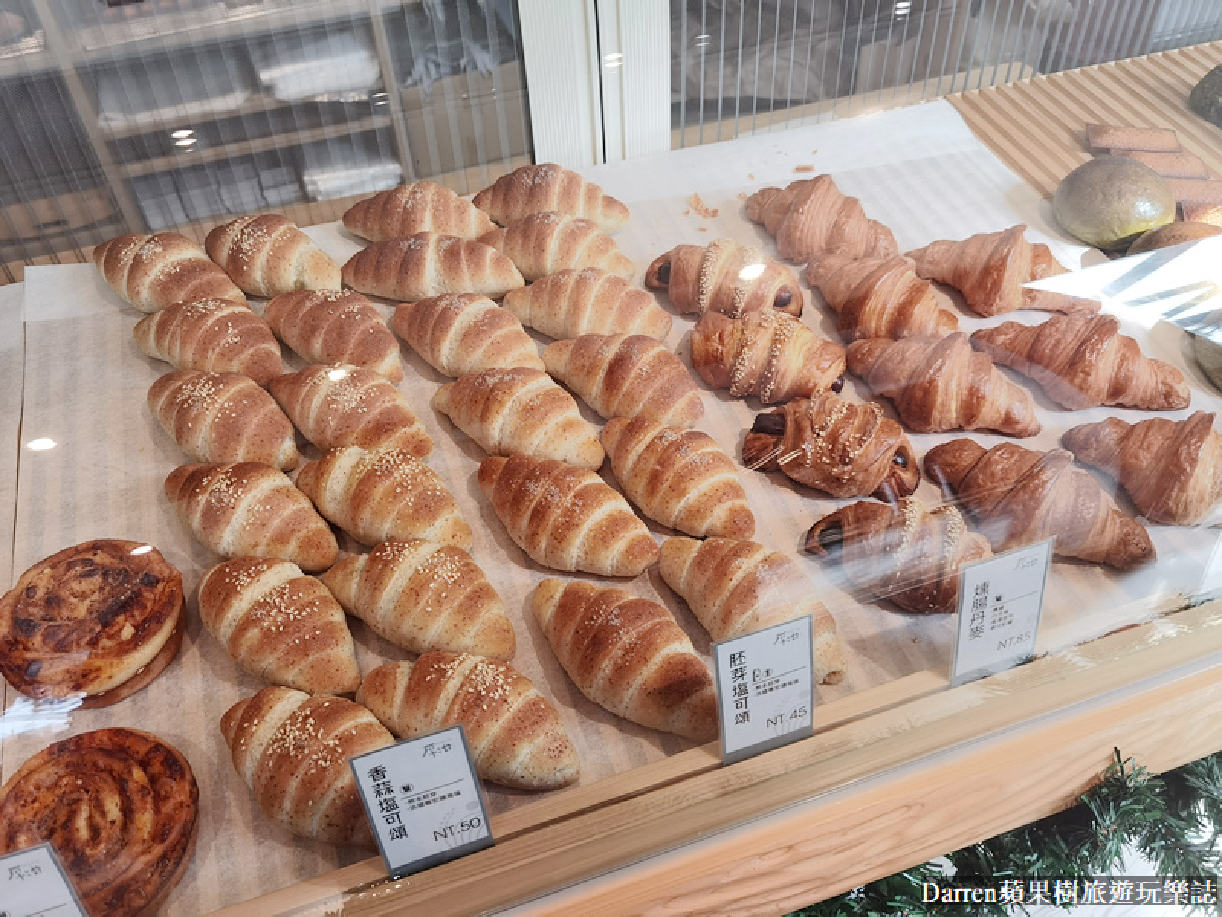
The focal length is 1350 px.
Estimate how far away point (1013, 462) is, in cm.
93.2
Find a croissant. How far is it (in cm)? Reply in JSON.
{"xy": [1039, 503], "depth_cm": 88.7}
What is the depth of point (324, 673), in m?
0.84
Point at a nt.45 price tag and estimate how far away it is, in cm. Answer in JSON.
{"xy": [766, 690], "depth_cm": 73.5}
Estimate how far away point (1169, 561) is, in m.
0.88
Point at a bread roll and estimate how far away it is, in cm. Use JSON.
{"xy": [382, 495], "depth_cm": 93.5}
